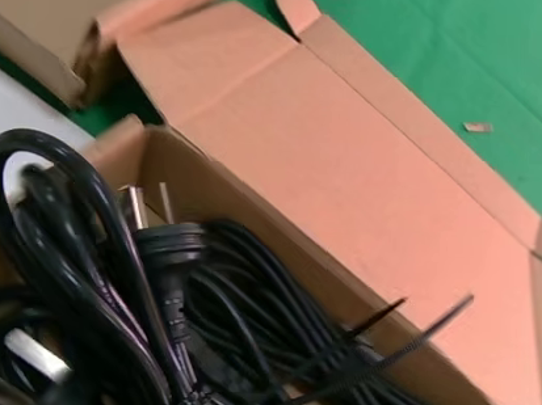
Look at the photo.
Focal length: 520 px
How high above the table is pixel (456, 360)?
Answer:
About 5.2 centimeters
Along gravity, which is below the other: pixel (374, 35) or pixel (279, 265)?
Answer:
Pixel (374, 35)
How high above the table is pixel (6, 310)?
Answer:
About 3.4 centimeters
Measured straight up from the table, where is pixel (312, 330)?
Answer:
About 3.2 centimeters
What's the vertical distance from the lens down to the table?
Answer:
About 23.5 centimeters
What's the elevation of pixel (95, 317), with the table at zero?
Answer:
About 7.2 centimeters
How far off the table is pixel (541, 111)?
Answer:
About 0.0 centimeters
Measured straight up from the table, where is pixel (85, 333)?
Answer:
About 6.3 centimeters
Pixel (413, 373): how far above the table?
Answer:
About 3.7 centimeters
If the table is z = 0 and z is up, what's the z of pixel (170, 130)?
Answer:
About 5.0 centimeters
